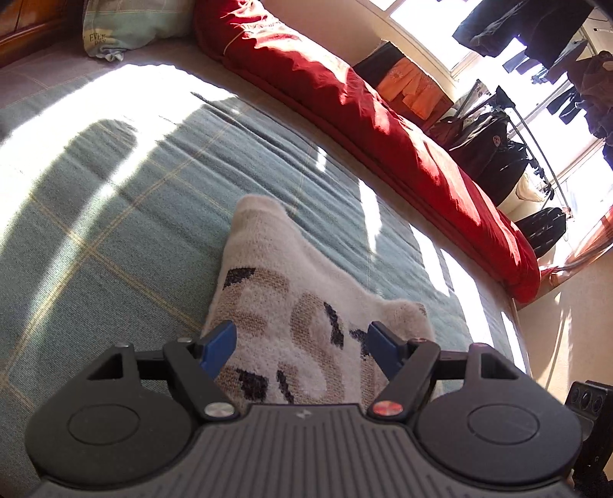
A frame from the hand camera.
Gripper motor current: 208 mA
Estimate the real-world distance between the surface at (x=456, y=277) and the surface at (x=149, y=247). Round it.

Roughly 0.75 m

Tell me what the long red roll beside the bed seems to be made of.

It seems to be made of soft fabric.

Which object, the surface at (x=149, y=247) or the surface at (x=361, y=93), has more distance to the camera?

The surface at (x=361, y=93)

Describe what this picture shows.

A black two-fingered gripper with blue pads is over a pale, patterned soft item on a sunlit grey-green plaid bed, with a long red roll along the bed's edge and clothes hanging by the windows.

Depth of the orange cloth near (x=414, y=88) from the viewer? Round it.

Roughly 1.42 m

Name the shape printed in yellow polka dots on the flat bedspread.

It has thin yellowish lines, not polka dots.

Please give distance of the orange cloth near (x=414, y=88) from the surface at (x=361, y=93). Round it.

Roughly 0.99 m

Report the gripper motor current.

The gripper motor current is 208 mA.

